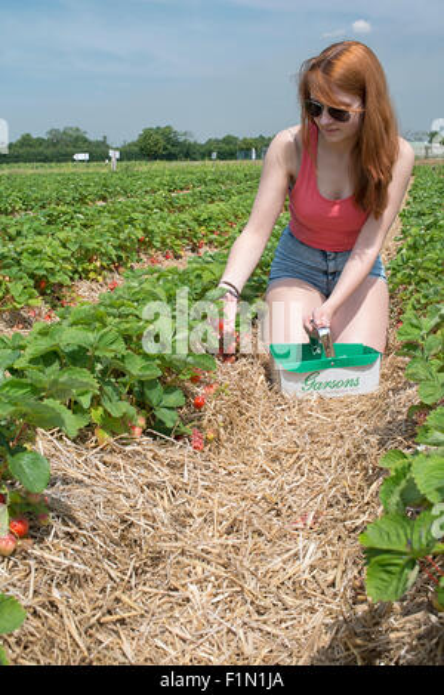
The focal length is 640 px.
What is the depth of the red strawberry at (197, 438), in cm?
278.9
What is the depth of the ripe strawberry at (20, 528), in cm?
181.7
